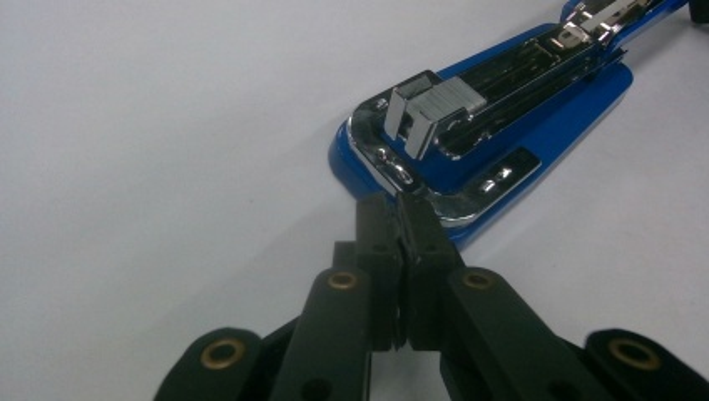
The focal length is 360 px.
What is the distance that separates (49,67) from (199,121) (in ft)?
0.208

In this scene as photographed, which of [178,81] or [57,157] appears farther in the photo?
[178,81]

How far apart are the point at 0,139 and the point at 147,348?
90 millimetres

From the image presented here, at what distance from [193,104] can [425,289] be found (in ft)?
0.365

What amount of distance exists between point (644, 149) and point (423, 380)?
13.3 cm

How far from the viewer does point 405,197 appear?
90 millimetres

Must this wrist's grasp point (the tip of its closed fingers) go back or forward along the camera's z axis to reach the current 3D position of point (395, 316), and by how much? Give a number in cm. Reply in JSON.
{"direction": "back", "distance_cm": 3.9}

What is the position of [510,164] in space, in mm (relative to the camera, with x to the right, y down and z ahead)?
(49, -12, 115)

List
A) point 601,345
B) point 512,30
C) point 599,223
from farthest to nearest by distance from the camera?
1. point 512,30
2. point 599,223
3. point 601,345

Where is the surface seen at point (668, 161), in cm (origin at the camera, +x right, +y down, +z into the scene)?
(12.7, -1.6, 14.6)

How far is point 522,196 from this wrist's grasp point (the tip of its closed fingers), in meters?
0.053

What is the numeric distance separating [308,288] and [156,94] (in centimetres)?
9.4

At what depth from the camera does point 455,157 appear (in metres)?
0.102

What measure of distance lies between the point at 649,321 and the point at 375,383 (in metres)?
0.087

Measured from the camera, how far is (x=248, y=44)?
15.4 cm

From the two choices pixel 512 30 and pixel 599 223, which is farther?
pixel 512 30

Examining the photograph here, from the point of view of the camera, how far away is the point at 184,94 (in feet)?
0.448

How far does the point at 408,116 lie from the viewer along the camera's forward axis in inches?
3.68

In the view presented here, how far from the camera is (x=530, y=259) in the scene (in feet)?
0.382

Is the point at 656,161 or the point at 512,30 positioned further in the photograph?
the point at 512,30

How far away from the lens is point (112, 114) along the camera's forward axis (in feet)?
0.420

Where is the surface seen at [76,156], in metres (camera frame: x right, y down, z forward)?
(-0.091, -0.015, 0.118)

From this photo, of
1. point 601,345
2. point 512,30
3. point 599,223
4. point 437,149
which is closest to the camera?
point 601,345

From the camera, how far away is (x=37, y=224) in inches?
4.16

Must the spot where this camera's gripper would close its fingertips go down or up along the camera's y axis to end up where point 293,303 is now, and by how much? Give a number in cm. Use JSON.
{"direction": "down", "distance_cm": 2.1}

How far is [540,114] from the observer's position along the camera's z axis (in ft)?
0.427

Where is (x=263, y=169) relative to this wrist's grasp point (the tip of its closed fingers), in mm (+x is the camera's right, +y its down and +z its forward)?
(-41, -18, 10)
